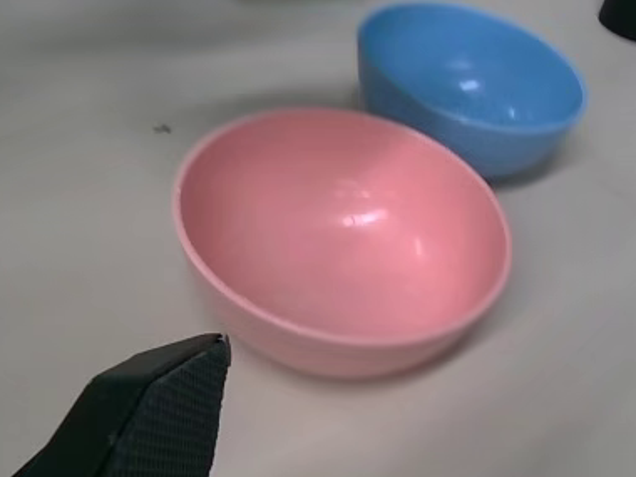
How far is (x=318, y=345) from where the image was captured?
0.769 ft

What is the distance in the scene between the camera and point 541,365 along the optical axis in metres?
0.288

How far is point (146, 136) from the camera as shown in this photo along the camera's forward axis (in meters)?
0.360

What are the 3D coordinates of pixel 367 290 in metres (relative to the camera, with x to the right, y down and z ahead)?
(0.023, 0.024, 0.302)

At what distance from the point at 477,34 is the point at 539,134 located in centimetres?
11.1

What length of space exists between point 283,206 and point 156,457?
0.242m

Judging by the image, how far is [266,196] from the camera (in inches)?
12.12

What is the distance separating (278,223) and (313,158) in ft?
0.115

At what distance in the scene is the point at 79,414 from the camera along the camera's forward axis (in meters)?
0.074

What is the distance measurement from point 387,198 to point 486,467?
5.40 inches

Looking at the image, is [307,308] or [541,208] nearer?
[307,308]

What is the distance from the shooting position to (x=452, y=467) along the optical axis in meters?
0.246

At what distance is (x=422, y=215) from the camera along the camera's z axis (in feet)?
1.046

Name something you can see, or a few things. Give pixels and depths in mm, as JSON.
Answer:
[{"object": "blue bowl", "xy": [469, 86], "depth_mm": 420}, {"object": "pink bowl", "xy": [343, 241], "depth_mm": 318}]

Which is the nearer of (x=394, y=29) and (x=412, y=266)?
(x=412, y=266)

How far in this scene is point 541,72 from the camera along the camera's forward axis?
1.332 feet

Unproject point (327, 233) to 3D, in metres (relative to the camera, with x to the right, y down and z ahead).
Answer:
(0.005, -0.002, 0.319)
